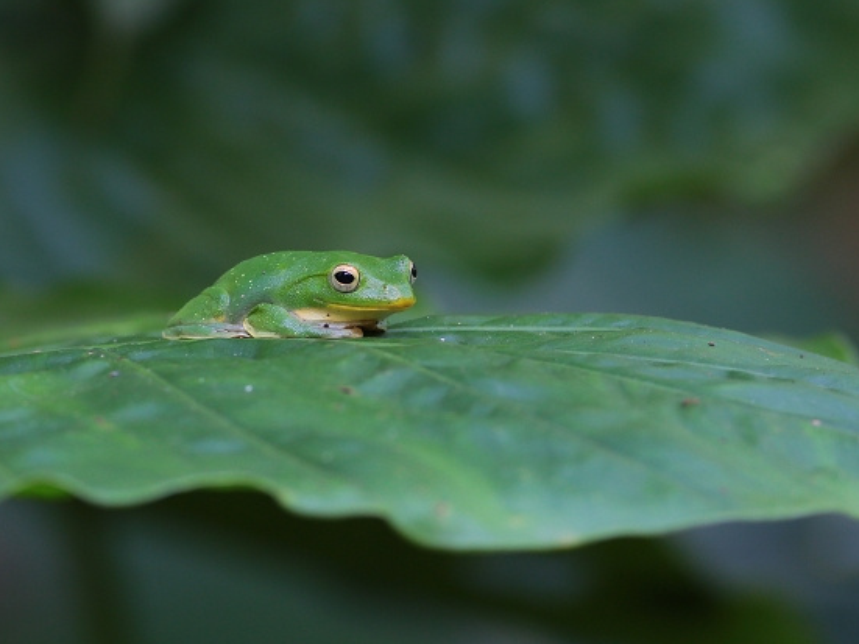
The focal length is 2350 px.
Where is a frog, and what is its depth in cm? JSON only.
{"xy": [300, 297], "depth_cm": 36.3}
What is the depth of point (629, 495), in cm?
24.2
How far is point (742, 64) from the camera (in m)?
0.422
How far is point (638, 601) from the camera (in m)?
0.419
